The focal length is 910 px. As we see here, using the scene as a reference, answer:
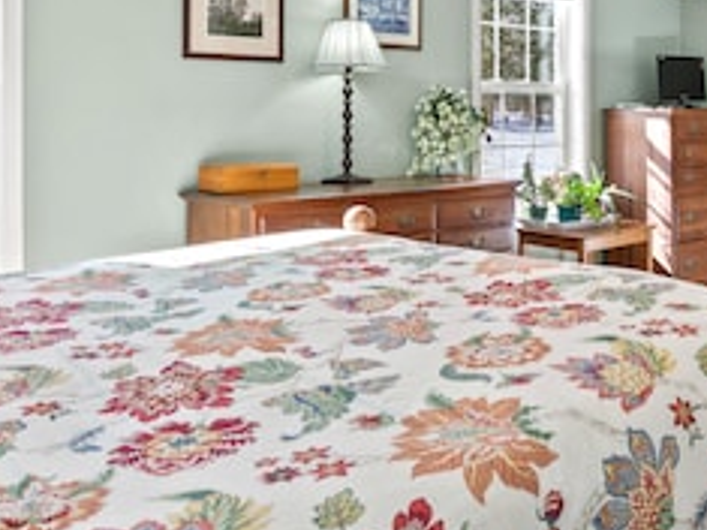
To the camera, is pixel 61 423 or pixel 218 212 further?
pixel 218 212

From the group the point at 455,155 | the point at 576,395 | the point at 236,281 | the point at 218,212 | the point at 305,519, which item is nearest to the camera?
the point at 305,519

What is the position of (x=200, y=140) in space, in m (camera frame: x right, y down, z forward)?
(-0.58, -0.51, 3.69)

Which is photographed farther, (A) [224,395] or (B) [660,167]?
(B) [660,167]

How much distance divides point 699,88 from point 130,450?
16.6 feet

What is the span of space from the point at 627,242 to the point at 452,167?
92 centimetres

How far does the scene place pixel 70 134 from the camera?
11.0 feet

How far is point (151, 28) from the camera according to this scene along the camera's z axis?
3.50 m

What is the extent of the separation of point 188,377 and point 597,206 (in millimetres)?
3470

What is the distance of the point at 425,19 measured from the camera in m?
4.38

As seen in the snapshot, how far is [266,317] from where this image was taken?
5.38ft

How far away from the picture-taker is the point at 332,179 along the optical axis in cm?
408

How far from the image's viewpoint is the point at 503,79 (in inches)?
194

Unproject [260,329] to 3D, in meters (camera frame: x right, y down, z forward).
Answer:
(-0.14, 0.10, 1.56)

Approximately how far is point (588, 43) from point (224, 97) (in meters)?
2.46

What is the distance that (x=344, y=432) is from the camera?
109 centimetres

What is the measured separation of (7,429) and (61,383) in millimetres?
166

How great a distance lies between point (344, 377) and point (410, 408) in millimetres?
155

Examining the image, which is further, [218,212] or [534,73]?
[534,73]

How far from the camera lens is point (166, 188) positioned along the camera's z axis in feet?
11.9

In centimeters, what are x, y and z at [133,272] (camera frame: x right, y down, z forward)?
(-45, 0, 209)

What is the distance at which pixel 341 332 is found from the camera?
5.00 feet

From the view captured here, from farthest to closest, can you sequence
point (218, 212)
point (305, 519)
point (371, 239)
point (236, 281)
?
point (218, 212), point (371, 239), point (236, 281), point (305, 519)
